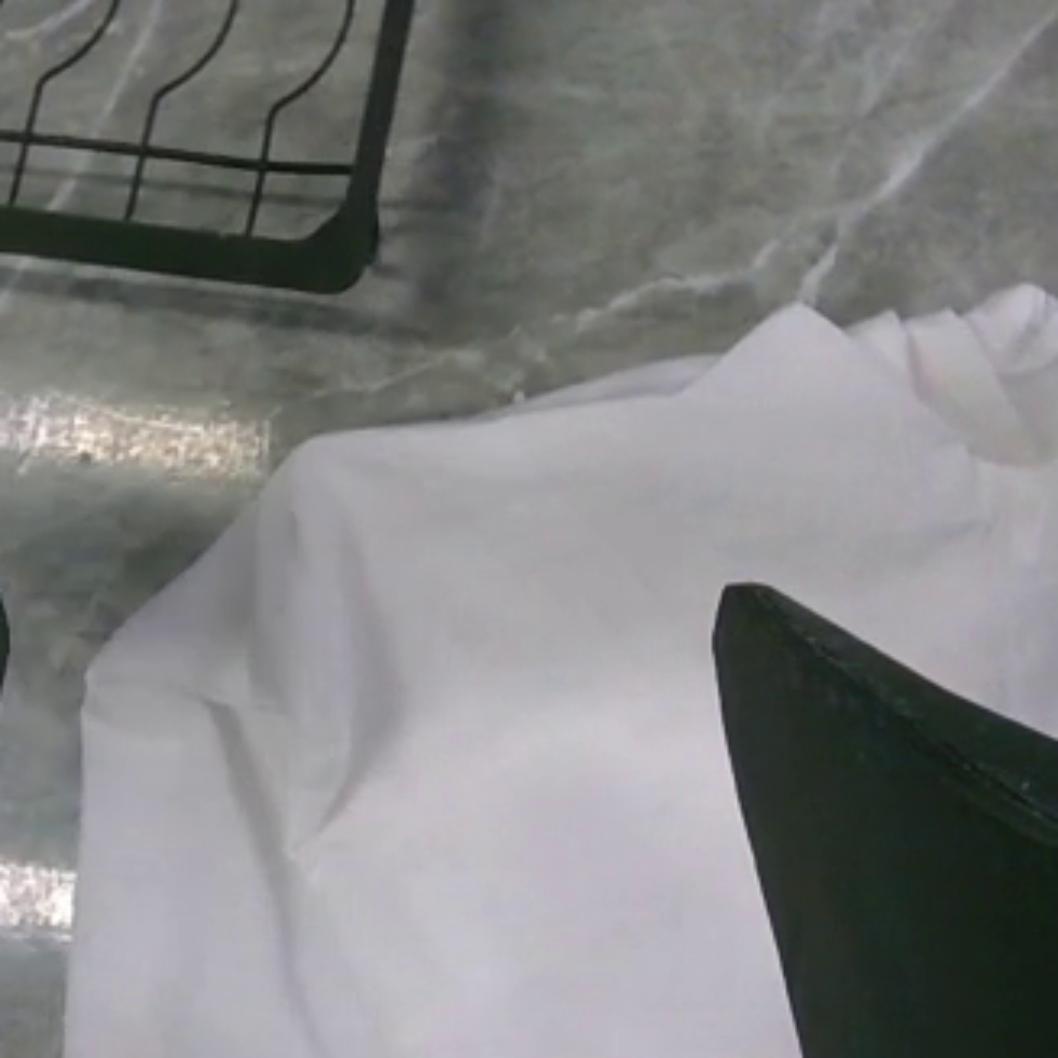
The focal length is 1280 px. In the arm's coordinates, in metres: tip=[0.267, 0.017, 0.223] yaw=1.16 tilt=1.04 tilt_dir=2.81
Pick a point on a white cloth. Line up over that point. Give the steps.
White cloth: pixel (425, 962)
Where the gripper would land: (480, 635)
Gap right in the image ≈ -0.016 m
Gap up in the image ≈ -0.086 m
Image right, in the arm's axes = (cos(yaw), sin(yaw)) = (cos(1.16), sin(1.16)) = (0.399, 0.917)
Image up, in the arm's axes = (-sin(yaw), cos(yaw)) = (-0.917, 0.399)
Move = gap right × image right + gap up × image up = -0.016 × (0.399, 0.917) + (-0.086) × (-0.917, 0.399) = (0.072, -0.049) m
New position = tip + move = (0.267, 0.017) + (0.072, -0.049) = (0.339, -0.032) m
Length of the move = √(0.072² + (-0.049)²) = 0.087 m
Lined up before the move (within 0.02 m)? 0.087 ≥ 0.02, so no
